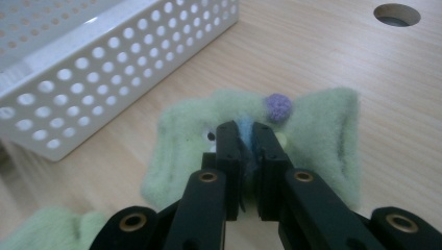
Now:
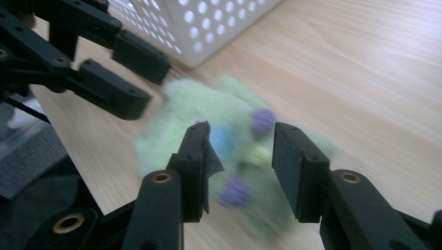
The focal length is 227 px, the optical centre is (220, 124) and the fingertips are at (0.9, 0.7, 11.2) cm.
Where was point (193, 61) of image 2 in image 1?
[52, 157]
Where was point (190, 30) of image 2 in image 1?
[33, 135]
